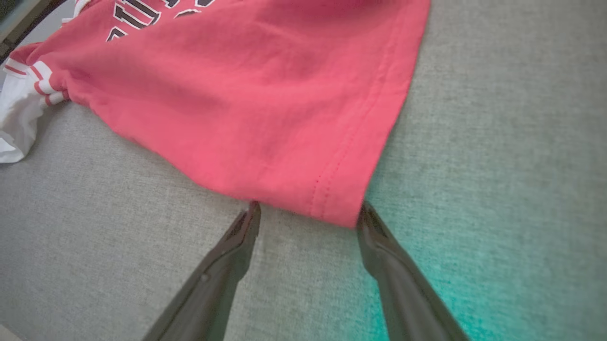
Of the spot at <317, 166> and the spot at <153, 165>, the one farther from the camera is the spot at <153, 165>.
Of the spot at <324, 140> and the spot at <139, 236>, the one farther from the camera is the spot at <139, 236>.
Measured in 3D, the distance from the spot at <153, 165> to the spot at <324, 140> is 107 mm.
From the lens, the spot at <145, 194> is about 136 mm away.
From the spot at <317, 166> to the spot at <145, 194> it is 107 mm.
